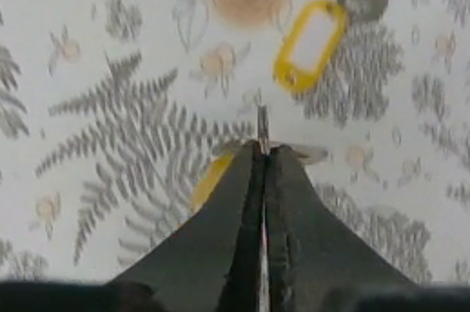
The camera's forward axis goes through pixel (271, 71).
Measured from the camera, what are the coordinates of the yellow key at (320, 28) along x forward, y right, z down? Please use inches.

(13.5, 0.9, -0.8)

